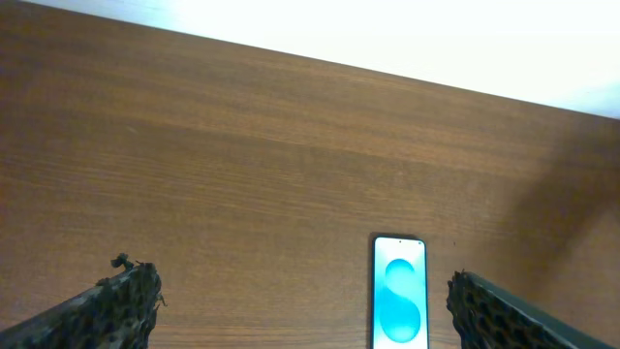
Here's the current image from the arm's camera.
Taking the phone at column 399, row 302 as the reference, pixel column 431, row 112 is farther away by 106 millimeters.
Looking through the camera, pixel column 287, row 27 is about 445 millimeters away.
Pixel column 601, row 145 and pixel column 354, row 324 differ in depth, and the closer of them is pixel column 354, row 324.
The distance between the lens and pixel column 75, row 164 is 391 millimeters.
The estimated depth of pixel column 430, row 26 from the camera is 420 millimeters.
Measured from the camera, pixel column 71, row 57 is 429 millimeters away.
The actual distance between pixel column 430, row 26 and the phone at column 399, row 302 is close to 370 millimeters.
